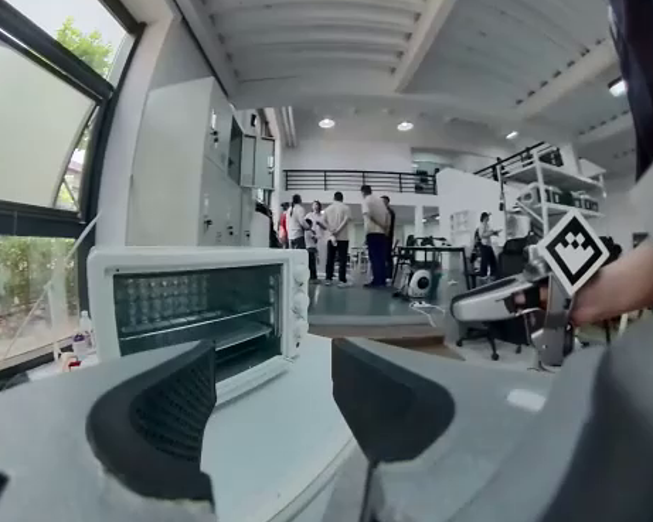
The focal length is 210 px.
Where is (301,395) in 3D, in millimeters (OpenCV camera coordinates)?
(-38, 253, 371)

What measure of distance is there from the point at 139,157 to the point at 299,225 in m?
3.198

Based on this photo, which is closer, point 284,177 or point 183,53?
point 183,53

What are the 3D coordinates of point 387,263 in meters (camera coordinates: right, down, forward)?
(1.069, 0.057, 3.807)

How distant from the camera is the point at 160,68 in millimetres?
716

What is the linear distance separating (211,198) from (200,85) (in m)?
0.599

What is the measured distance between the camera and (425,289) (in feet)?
9.407

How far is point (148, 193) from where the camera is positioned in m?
0.738

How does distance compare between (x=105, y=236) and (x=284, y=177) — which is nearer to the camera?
(x=105, y=236)

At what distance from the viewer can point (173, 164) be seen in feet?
2.433

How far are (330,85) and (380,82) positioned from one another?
1.873 ft

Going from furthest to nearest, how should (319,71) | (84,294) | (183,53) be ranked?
(319,71) → (183,53) → (84,294)

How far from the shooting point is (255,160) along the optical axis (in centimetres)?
136.0

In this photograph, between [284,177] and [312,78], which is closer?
[312,78]

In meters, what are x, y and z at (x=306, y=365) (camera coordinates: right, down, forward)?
(-0.039, 0.247, 0.483)

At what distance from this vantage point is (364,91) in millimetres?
1958

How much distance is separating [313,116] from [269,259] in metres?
6.200

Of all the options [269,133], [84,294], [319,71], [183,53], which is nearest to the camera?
[84,294]

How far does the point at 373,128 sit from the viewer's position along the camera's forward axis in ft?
17.241

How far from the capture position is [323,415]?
32.2 centimetres

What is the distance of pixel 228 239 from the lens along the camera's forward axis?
115.5 cm

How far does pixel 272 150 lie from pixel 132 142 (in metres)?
0.963

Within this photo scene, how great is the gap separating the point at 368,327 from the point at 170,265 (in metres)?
2.092
